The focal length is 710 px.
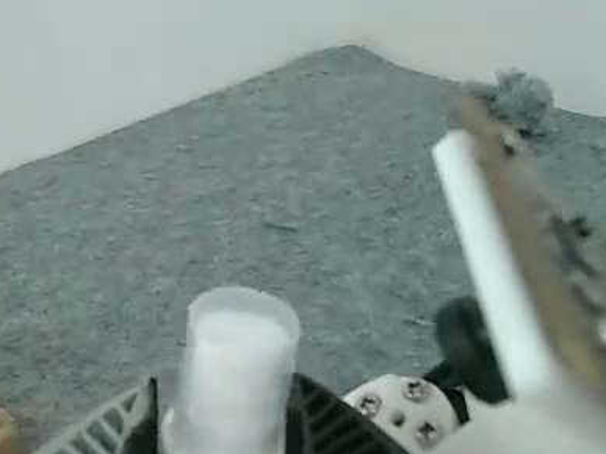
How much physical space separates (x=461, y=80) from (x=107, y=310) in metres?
0.50

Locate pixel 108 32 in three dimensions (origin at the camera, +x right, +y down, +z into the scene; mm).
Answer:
(-165, -166, 602)

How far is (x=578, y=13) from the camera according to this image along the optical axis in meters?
0.67

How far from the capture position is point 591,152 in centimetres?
62.8

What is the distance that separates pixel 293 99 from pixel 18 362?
0.42 metres

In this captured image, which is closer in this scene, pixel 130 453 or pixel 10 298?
pixel 130 453

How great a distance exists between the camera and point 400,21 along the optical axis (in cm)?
80.0

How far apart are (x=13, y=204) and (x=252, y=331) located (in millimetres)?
453

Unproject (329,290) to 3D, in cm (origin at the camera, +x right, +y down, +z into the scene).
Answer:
(1.7, 4.0, 44.1)

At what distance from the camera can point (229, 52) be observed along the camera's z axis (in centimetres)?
73.0

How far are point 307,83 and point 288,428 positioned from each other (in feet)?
2.16

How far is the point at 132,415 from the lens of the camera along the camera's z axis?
112mm

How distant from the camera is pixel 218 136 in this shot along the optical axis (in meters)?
0.63

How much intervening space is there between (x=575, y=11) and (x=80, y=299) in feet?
1.68

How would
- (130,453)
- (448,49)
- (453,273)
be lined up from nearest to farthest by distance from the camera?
(130,453) < (453,273) < (448,49)

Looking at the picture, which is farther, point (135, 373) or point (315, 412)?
point (135, 373)

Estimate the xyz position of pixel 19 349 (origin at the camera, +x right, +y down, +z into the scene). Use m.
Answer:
(-0.158, 0.068, 0.379)

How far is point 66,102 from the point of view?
23.29 inches

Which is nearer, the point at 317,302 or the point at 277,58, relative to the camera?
the point at 317,302

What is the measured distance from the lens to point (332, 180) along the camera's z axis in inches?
22.51

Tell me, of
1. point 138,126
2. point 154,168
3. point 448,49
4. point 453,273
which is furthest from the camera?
point 448,49

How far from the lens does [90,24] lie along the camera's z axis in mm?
585

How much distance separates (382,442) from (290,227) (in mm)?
399
